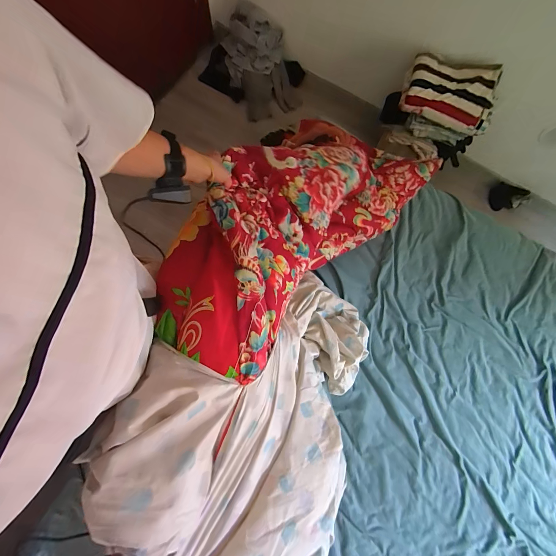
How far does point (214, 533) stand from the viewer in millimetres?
432

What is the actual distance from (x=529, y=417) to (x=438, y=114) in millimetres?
1077

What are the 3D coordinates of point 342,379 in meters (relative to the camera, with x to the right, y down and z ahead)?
(0.174, 0.275, 0.703)

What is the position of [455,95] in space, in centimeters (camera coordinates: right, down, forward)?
(67.1, -69.2, 98.7)

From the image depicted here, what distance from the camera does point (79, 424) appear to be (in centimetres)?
22.3

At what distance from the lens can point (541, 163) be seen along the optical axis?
3.877 ft

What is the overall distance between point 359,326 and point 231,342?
407 millimetres

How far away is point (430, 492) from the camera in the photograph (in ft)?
2.305

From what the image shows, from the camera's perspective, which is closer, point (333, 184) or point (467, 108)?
point (333, 184)

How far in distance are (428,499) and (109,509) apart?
77.1 centimetres

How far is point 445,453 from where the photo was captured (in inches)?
28.62

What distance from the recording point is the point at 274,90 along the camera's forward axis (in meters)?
1.346

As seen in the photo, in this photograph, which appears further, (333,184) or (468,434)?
(468,434)

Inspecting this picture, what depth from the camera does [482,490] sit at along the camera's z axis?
0.705m

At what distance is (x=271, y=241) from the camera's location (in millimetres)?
565

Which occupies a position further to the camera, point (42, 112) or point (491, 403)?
point (491, 403)

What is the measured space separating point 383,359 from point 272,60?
4.746ft

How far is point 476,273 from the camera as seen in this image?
2.755 feet

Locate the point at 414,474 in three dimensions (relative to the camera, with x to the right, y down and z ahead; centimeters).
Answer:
(37.3, 53.7, 71.2)

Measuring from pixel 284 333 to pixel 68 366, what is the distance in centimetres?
41.8

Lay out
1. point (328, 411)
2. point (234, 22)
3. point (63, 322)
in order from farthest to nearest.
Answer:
point (234, 22), point (328, 411), point (63, 322)

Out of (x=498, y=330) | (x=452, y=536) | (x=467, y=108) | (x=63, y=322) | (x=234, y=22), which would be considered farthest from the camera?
(x=234, y=22)

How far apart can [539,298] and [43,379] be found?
3.938 feet
